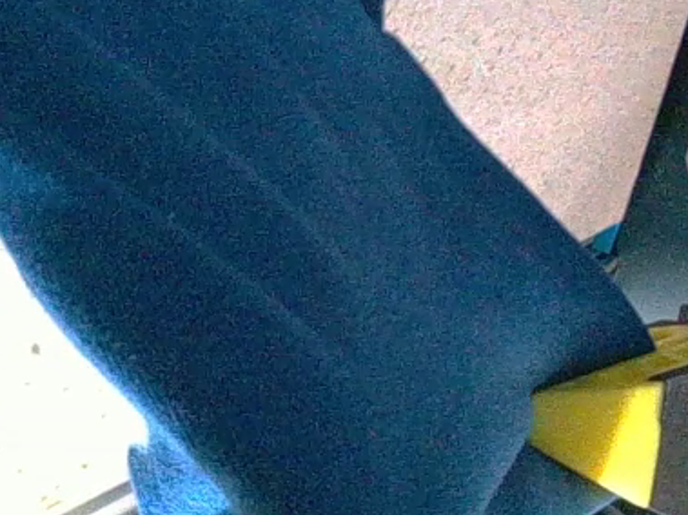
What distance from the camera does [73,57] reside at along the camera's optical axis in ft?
0.535

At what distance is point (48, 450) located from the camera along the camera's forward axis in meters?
0.227

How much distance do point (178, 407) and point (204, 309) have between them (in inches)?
0.93

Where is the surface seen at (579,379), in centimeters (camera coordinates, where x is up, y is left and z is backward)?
(-3.6, -7.0, -20.6)

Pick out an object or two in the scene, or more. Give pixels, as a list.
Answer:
- cloth (265, 292)

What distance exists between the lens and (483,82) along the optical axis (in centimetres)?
37.4

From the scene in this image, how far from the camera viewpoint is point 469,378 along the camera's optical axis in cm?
18.3

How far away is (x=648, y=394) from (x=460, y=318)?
0.054 meters

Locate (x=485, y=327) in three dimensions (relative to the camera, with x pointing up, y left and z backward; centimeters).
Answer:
(-2.0, -4.0, -19.8)

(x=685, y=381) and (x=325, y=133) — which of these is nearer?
(x=685, y=381)

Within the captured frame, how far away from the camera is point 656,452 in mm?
186

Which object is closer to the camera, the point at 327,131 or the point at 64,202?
the point at 64,202

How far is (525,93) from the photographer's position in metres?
0.418

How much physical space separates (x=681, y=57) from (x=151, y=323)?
0.656m

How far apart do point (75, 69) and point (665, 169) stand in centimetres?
63.5

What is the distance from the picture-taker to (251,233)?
0.164 metres

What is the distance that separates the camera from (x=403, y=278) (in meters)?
0.191

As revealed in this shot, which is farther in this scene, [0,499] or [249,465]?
[0,499]
